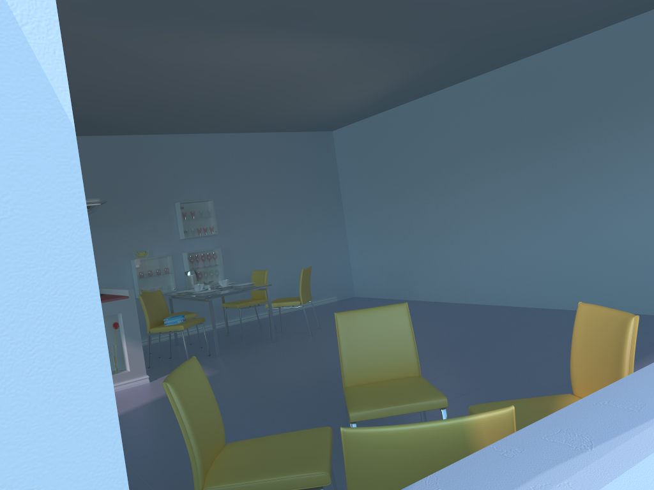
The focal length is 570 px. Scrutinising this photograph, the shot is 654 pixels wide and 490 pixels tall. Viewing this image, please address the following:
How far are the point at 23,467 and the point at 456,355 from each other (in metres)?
4.14

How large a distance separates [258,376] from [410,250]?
3364mm

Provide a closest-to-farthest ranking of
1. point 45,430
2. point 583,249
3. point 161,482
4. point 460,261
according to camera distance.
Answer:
1. point 45,430
2. point 161,482
3. point 583,249
4. point 460,261

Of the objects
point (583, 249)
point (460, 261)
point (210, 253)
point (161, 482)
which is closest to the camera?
point (161, 482)

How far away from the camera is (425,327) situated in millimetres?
5498

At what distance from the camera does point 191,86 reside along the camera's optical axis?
16.5ft

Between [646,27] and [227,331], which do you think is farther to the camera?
[227,331]

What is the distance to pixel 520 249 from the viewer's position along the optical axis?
5793 mm

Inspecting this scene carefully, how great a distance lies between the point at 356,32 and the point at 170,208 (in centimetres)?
368

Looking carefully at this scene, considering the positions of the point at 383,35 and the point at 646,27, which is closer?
the point at 383,35

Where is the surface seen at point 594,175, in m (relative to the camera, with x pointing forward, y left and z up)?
(5.05, -2.38, 0.62)

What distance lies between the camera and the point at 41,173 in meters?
0.38

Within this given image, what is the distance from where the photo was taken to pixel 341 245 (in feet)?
27.6

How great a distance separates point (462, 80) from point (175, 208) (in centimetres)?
372

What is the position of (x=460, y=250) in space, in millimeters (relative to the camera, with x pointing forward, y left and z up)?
(6511, -1538, -62)

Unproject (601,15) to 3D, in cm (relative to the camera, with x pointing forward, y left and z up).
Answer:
(461, -223, 187)

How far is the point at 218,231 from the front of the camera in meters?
7.14

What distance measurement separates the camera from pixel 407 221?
23.8 ft

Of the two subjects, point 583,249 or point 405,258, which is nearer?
point 583,249

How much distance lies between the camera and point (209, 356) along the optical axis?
18.2ft

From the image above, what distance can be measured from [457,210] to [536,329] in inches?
80.4

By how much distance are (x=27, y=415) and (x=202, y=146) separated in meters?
7.16

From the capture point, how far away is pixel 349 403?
89.6 inches
